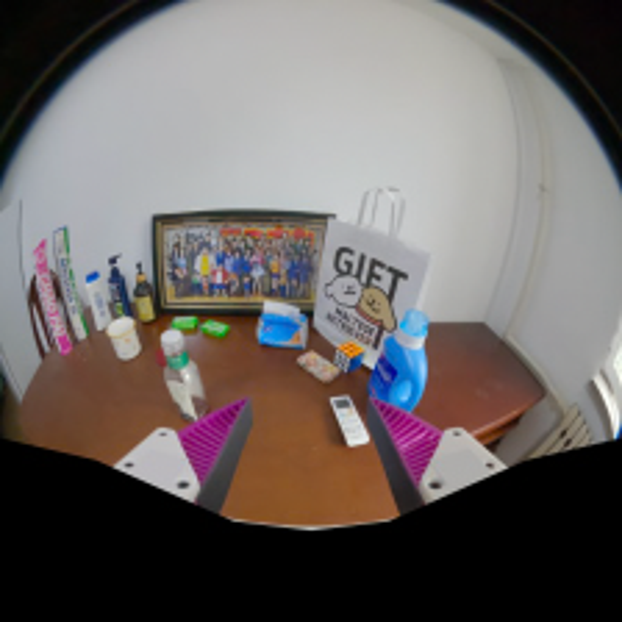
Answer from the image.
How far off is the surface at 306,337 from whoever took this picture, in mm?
About 728 mm from the camera.
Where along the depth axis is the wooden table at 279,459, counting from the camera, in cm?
Looks like 38.1 cm.
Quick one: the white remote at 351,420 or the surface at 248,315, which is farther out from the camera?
The surface at 248,315 is the more distant one.
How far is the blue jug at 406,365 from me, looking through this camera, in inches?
Approximately 16.5 in.
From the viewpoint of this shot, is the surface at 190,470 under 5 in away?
Yes
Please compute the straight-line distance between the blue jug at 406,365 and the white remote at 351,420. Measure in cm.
It comes to 16.2 cm.
